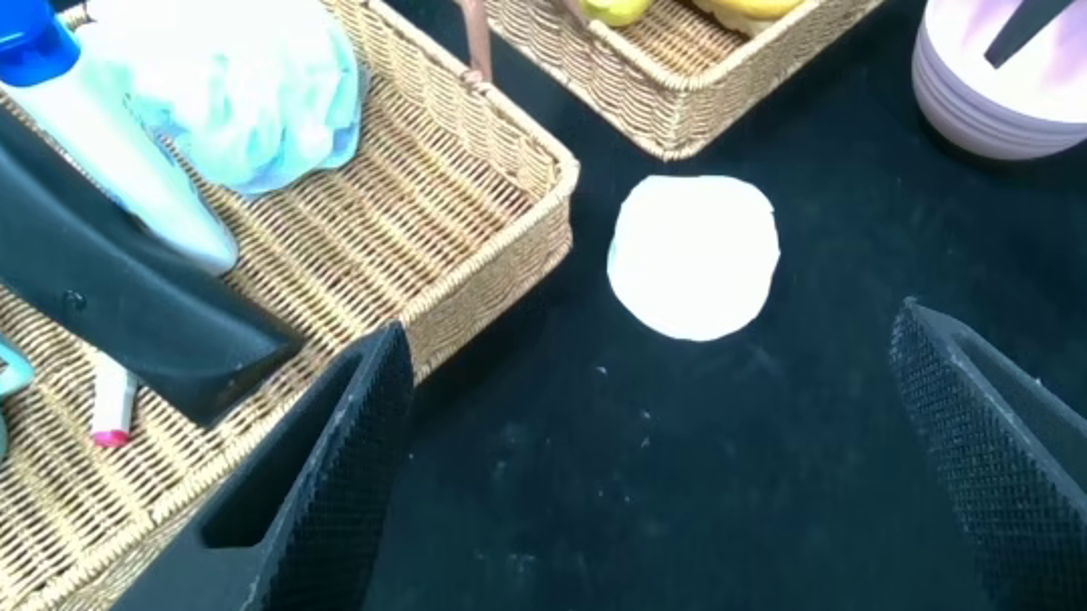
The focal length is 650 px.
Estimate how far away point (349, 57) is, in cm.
35.4
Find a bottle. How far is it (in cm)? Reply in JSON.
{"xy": [21, 43], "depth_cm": 23.2}
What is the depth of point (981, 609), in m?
0.33
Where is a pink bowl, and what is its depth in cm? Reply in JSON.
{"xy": [1017, 109], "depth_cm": 39.8}
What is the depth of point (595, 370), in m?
0.38
